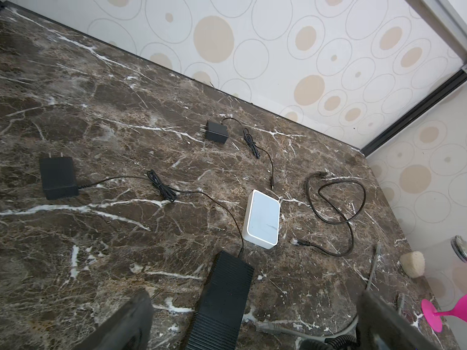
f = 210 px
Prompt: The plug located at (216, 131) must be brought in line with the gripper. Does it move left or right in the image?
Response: right

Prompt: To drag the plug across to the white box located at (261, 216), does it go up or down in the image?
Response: down

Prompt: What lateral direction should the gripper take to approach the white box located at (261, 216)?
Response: right

